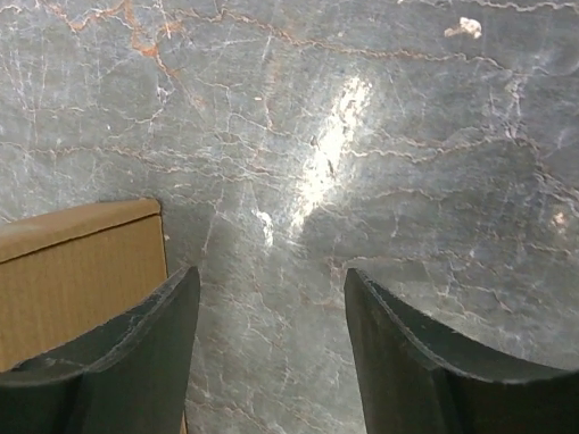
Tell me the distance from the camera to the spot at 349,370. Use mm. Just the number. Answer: 186
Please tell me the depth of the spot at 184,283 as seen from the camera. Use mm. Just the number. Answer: 135
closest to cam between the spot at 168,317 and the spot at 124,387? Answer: spot at 124,387
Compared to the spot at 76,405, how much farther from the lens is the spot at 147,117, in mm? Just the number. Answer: 145
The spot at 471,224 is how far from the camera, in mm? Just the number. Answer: 154
